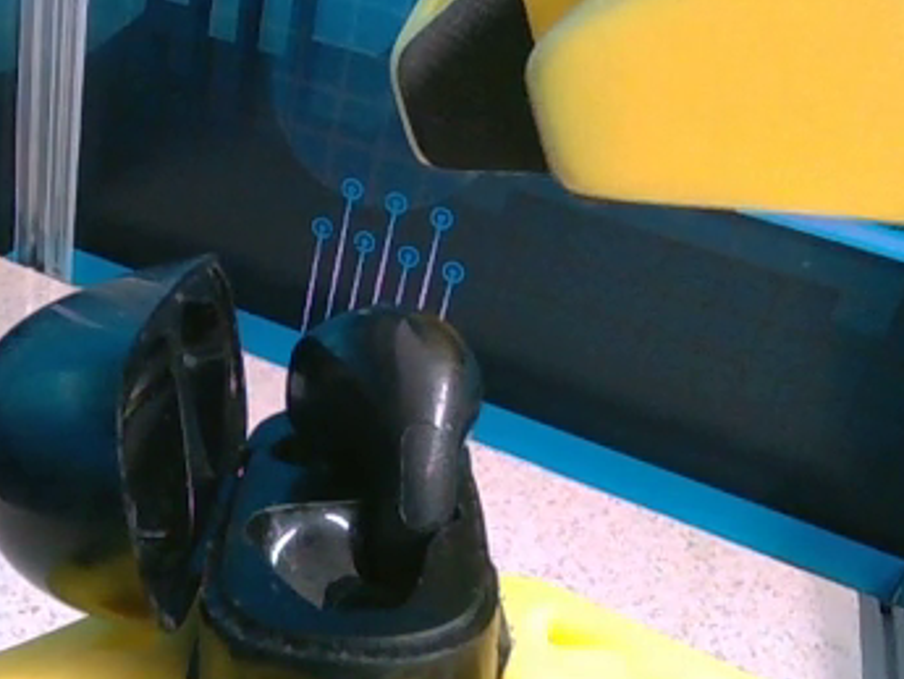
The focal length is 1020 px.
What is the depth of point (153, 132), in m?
0.846
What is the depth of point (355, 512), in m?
0.086
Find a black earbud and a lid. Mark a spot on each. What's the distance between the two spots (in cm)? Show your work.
Black earbud: at (381, 384), depth ≈ 9.2 cm
Lid: at (108, 402), depth ≈ 8.1 cm
Gap across the image ≈ 2.2 cm
Depth gap = 9.2 - 8.1 = 1.1 cm
Distance = sqrt(gap across the image^2 + depth gap^2) = sqrt(2.2^2 + 1.1^2) = 2.5 cm
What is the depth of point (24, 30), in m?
0.815
